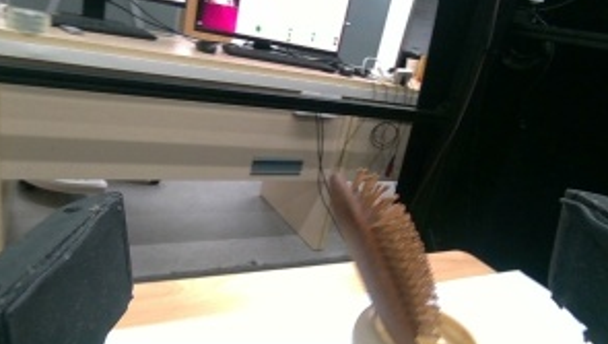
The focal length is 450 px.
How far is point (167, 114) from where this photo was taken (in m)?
1.41

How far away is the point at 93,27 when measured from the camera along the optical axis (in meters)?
1.40

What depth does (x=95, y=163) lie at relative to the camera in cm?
137.2

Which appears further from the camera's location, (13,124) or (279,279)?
(13,124)

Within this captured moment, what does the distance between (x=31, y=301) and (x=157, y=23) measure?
185.1cm

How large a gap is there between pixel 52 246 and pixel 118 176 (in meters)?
1.47

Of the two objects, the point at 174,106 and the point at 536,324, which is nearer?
the point at 536,324

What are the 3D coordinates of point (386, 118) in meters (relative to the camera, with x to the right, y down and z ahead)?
(0.257, -0.167, 1.415)

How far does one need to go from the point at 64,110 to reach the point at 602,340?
141.4 centimetres

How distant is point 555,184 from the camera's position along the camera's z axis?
4.682 ft

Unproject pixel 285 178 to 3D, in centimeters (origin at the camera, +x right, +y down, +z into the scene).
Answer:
(-7.2, 2.4, 171.1)

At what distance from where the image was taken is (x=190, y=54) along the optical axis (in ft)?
4.57

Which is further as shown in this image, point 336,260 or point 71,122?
point 336,260

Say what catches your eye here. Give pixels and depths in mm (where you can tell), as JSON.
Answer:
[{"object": "keyboard", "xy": [287, 58]}, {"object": "light wooden desk", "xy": [163, 128], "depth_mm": 1424}]

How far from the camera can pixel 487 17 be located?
1401 mm

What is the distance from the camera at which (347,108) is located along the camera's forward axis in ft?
4.33

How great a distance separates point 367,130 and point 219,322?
141.3 centimetres

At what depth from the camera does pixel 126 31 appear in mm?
1466
